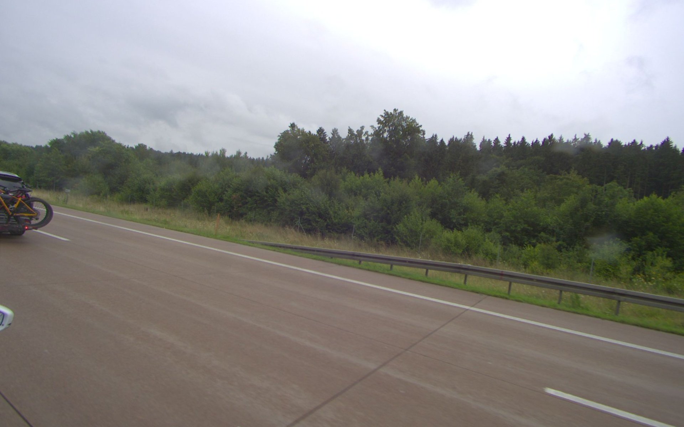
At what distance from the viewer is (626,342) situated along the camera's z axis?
6.65 meters

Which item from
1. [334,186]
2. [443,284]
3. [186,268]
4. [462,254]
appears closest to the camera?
[186,268]

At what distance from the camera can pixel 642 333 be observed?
308 inches

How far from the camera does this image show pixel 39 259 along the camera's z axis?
284 inches

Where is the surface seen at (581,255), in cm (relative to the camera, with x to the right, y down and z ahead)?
(1708, 226, 2526)

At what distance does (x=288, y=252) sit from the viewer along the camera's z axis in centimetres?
1463

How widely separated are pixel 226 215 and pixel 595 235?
34160 millimetres

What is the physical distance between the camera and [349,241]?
26.3 meters

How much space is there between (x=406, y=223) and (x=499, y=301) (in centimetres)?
1738

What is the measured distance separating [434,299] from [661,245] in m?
27.5

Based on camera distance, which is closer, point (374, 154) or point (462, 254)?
point (462, 254)

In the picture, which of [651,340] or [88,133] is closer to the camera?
[651,340]

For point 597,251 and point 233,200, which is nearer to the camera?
point 597,251

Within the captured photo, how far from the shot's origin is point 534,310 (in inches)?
345

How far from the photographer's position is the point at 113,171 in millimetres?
65454

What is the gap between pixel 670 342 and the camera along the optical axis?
23.3ft

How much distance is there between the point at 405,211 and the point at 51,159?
61.2m

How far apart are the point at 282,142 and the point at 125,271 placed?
76.0 m

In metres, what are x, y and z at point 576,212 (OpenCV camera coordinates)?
(19.30, -0.86, 29.17)

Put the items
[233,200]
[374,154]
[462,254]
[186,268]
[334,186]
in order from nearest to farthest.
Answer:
[186,268] < [462,254] < [334,186] < [233,200] < [374,154]

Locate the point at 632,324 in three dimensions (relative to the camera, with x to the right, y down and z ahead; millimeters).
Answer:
(7212, 2436, 8759)

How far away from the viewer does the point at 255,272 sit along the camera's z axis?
8.97 m

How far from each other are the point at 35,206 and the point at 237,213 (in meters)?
29.4
